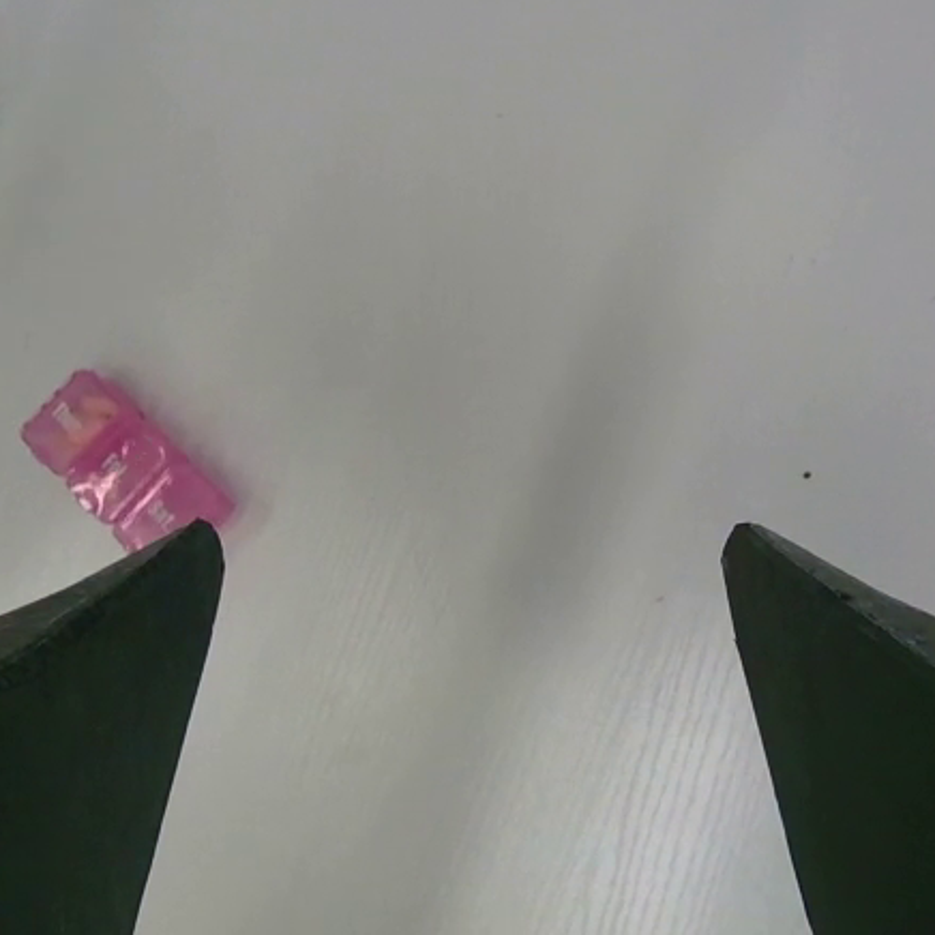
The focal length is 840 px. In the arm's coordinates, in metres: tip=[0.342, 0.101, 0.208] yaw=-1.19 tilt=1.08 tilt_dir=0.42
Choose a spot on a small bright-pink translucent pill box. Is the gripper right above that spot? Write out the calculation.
Small bright-pink translucent pill box: pixel (127, 468)
Where the gripper would land: (514, 575)
Offset right in the picture: about -0.152 m
Offset up in the picture: about 0.040 m
Picture right, in the arm's axes = (cos(yaw), sin(yaw)) = (cos(-1.19), sin(-1.19)) = (0.372, -0.928)
Picture up, in the arm's axes = (-sin(yaw), cos(yaw)) = (0.928, 0.372)
Move = offset right * picture right + offset up * picture up = -0.152 * (0.372, -0.928) + 0.040 * (0.928, 0.372) = (-0.019, 0.156) m
New position = tip + move = (0.342, 0.101) + (-0.019, 0.156) = (0.323, 0.257) m
Length of the move = sqrt((-0.019)^2 + 0.156^2) = 0.157 m
Lined up (within 0.02 m)? 0.157 >= 0.02, so no
